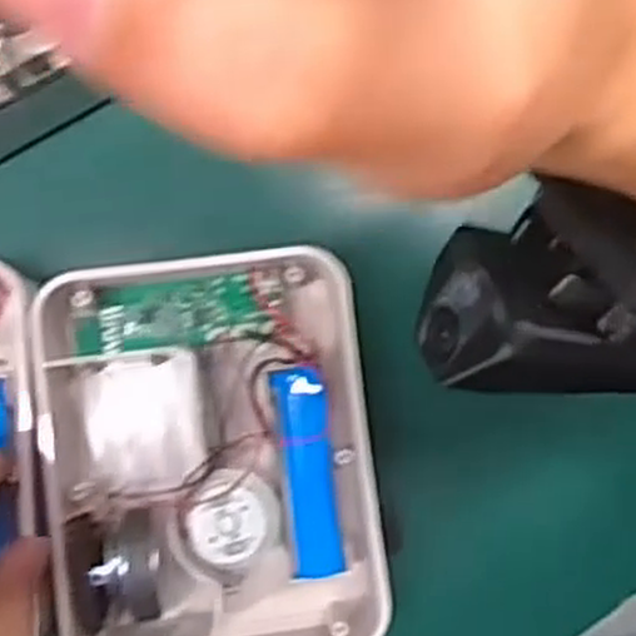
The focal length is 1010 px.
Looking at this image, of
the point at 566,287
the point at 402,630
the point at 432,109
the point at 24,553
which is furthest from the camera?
the point at 402,630

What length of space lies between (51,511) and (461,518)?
0.14 m

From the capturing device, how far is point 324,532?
1.071ft

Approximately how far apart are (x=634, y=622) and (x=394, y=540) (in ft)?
0.46

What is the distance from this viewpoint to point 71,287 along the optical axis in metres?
0.32

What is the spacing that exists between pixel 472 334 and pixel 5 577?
15.4 centimetres

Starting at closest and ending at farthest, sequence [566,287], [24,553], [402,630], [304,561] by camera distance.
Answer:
[566,287]
[24,553]
[304,561]
[402,630]

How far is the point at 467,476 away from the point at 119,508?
12.4cm

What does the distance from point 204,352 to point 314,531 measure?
0.226ft

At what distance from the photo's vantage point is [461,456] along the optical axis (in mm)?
361

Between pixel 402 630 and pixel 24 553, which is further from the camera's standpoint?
pixel 402 630

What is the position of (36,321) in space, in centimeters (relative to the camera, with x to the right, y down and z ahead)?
(-8.6, 0.1, 30.9)

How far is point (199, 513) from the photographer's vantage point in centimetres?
31.1

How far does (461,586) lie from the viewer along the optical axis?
14.12 inches

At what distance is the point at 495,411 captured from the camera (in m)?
0.36

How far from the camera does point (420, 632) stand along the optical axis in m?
0.36

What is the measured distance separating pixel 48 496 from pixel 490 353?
16.2 cm

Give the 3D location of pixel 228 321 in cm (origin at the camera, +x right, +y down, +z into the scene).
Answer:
(-3.0, 0.1, 33.6)

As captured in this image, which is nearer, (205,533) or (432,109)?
(432,109)

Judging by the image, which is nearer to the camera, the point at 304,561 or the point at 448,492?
the point at 304,561

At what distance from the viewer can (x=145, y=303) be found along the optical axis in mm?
335

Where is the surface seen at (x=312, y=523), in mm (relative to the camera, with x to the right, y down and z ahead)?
(-2, 66, 326)

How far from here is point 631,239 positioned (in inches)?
7.78
